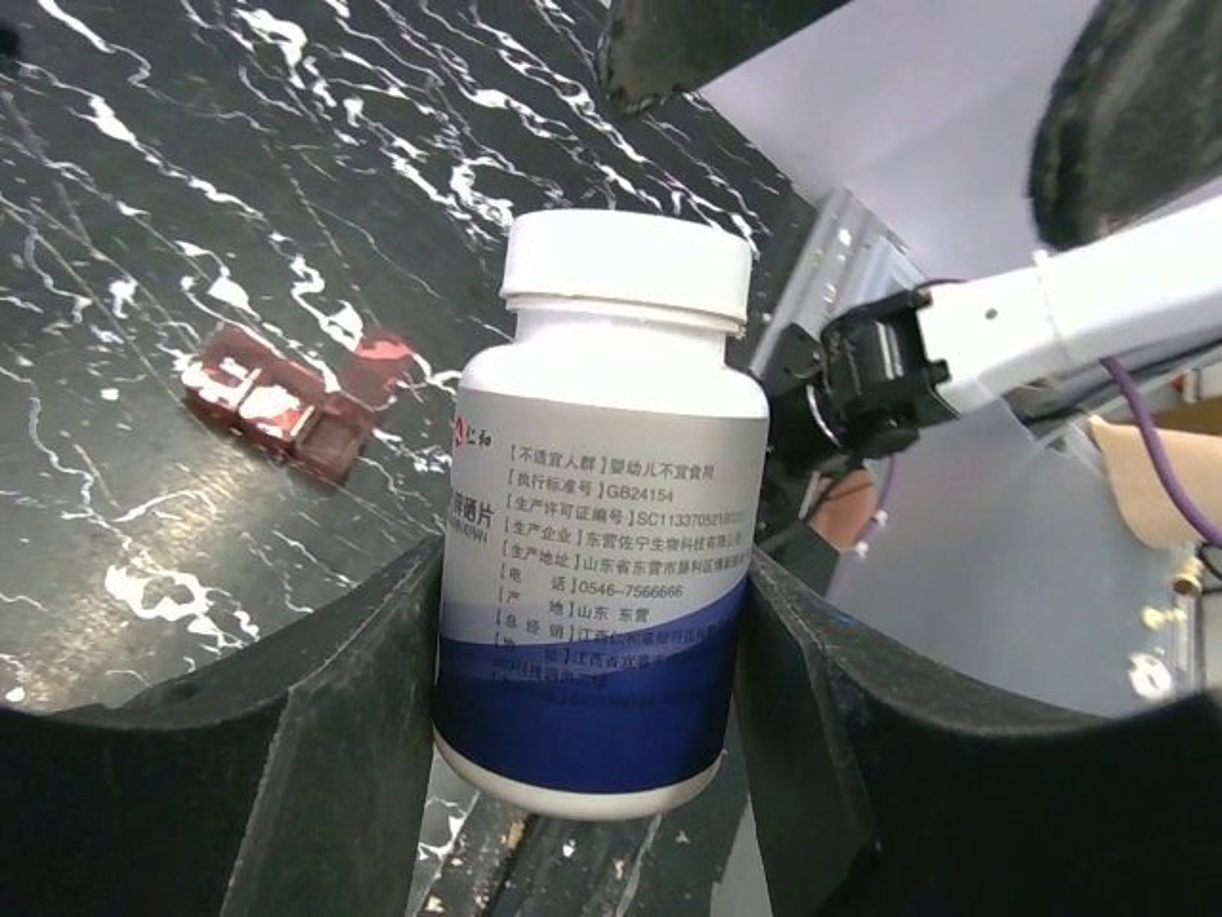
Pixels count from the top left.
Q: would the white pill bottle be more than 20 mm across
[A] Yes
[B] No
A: A
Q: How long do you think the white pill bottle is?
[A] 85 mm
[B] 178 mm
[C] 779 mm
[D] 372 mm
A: A
